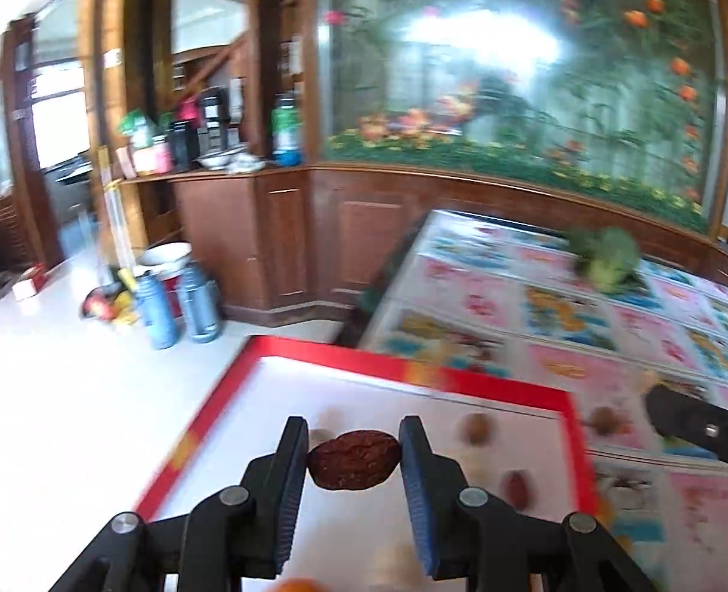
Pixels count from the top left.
What's the z-distance of point <51, 442> from the camera? Answer: 95 centimetres
Depth check: is point <102, 511> in front of point <163, 365> from the camera's point of view? True or false? Answer: true
Which sits in front relative to the camera, point <444, 150> or point <339, 251>? Answer: point <444, 150>
Estimate depth: point <243, 63>. Answer: 127 centimetres
Looking at this photo, what's the depth of point <370, 158>? Answer: 138 centimetres
